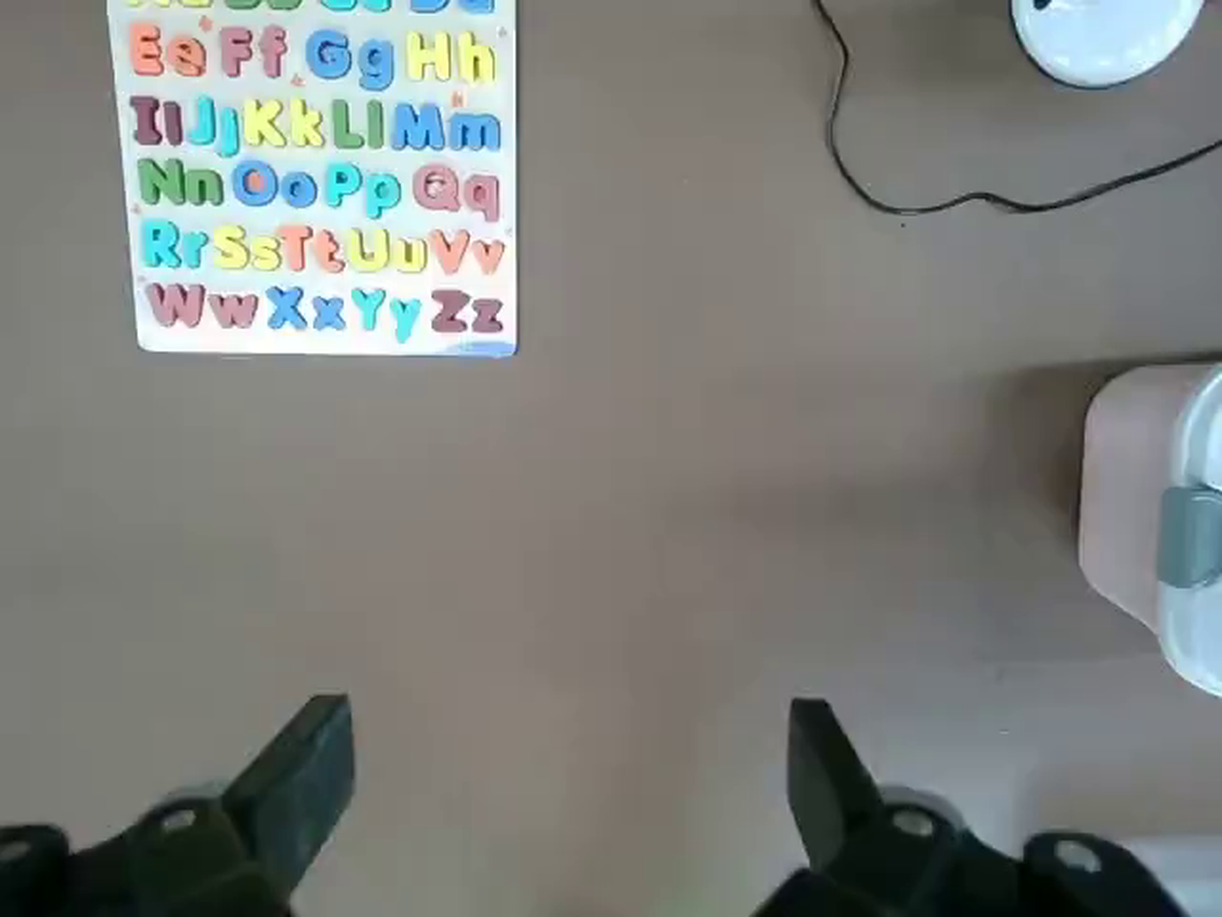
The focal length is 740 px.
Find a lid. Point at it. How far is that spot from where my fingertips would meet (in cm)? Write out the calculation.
Where the fingertips would meet: at (575, 709), depth ~ 15.6 cm
Lid: at (1190, 535), depth ~ 45.3 cm
Forward = object depth - fingertip depth = 45.3 - 15.6 = 29.7 cm
Right of the fingertips ~ 36.4 cm
Down from the fingertips ~ -0.9 cm
Total distance = sqrt(forward**2 + right**2 + down**2) = sqrt(29.7**2 + 36.4**2 + (-0.9)**2) = 47.0 cm
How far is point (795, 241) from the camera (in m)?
0.58
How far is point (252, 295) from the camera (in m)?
0.58
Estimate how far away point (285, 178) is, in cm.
56.3
